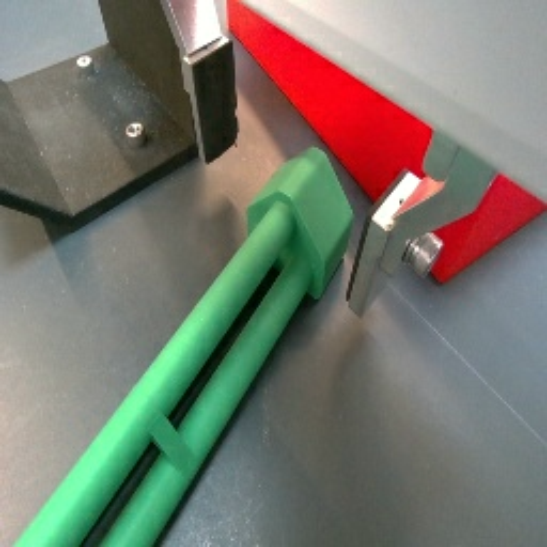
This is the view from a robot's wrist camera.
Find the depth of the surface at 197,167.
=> about 18.9 centimetres
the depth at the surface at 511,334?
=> about 14.1 centimetres
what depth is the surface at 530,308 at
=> about 14.7 centimetres
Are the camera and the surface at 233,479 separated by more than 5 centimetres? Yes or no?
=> yes
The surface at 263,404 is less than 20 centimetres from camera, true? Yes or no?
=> yes
